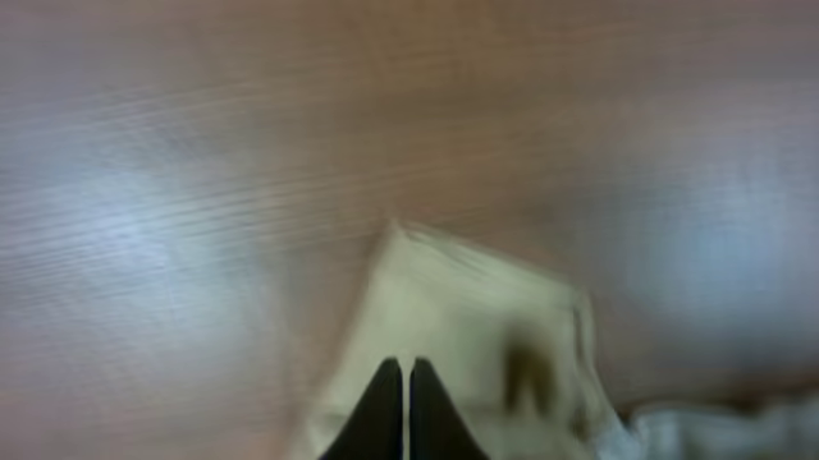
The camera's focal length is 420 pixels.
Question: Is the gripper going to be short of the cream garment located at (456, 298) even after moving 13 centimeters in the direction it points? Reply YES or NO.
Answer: NO

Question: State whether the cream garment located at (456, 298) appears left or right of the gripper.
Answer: right

